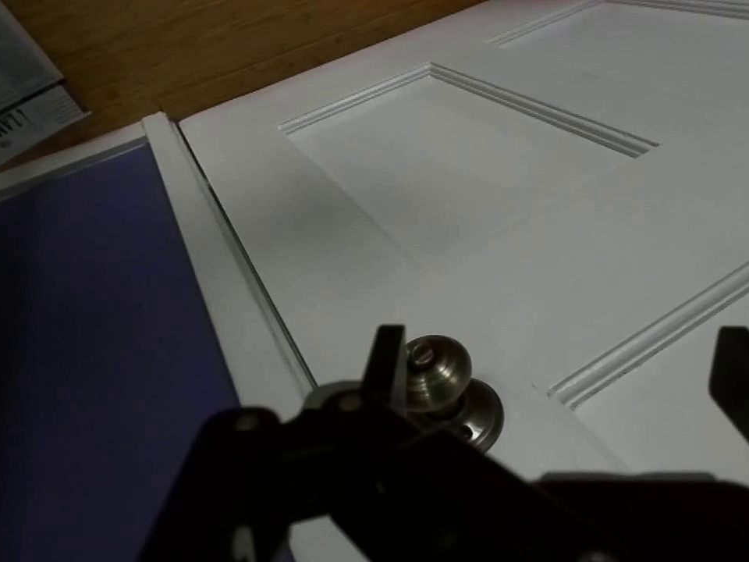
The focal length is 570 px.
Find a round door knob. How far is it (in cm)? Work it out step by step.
Position in the image: (439, 364)
Edge pixels: (439, 336), (439, 410)
Size in the image = 410 - 336 = 74 px
Actual size ≈ 4.4 cm
Distance = focal length · actual size / size in the image = 570 · 4.4 / 74 = 33.9 cm
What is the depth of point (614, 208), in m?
0.518
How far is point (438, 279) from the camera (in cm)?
49.2
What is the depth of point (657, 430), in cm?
35.6
